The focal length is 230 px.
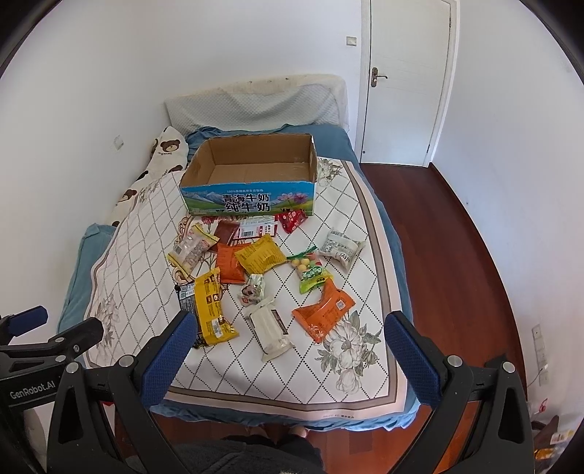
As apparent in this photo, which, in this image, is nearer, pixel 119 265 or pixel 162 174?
pixel 119 265

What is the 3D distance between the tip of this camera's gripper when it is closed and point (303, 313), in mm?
311

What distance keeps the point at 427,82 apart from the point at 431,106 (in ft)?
0.848

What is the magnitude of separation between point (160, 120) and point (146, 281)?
1762 mm

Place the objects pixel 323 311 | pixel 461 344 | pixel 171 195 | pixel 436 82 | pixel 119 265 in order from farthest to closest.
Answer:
pixel 436 82, pixel 461 344, pixel 171 195, pixel 119 265, pixel 323 311

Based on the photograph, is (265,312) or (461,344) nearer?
(265,312)

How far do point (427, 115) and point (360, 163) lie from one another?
0.928m

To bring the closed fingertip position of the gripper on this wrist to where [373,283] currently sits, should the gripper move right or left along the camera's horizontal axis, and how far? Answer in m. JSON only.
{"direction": "right", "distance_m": 0.174}

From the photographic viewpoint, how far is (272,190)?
20.37 inches

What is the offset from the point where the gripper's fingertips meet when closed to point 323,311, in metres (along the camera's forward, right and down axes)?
(0.284, 0.061, 0.085)

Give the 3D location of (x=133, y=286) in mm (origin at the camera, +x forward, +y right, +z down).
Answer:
(494, -427, 103)

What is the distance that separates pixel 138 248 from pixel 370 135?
7.010ft

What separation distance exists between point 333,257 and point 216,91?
184.9 centimetres

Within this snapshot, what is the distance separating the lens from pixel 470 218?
1556 millimetres

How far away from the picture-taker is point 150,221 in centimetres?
60.0

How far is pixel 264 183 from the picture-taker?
50.1cm

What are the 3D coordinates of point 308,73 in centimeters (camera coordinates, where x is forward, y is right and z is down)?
(145.1, 14.4, -144.7)

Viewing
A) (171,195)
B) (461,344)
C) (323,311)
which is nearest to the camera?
(323,311)

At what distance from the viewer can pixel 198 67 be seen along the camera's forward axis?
4.344 ft

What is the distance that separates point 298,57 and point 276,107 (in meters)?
0.505

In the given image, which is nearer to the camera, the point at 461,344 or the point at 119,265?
the point at 119,265

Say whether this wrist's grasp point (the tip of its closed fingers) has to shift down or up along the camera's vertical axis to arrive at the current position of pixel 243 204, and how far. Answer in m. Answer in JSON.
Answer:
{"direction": "up", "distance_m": 0.147}

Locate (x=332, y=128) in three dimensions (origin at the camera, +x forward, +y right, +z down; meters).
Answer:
(1.652, 0.339, -0.988)

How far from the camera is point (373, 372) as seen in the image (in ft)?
1.226

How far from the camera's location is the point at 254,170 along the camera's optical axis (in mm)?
704

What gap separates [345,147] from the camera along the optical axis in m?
1.458

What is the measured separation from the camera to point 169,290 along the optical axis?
48.7 cm
